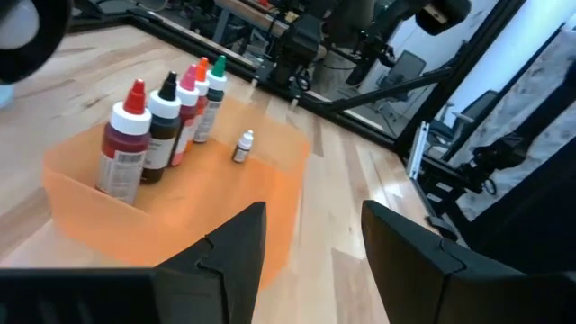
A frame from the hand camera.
If a printer prints this photo starting from its top edge, which of the cap @ (217, 77) or the red bottle @ (127, 130) gets printed first? the cap
Does the red bottle @ (127, 130) sit sideways between the cap @ (217, 77) and the image's left edge? yes
